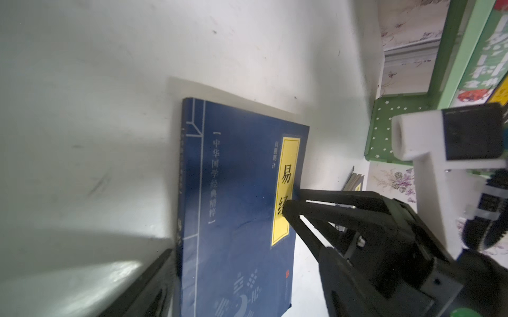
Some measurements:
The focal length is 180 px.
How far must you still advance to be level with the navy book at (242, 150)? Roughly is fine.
~0.04 m

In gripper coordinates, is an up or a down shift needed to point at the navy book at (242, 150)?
up

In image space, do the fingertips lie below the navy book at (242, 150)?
yes

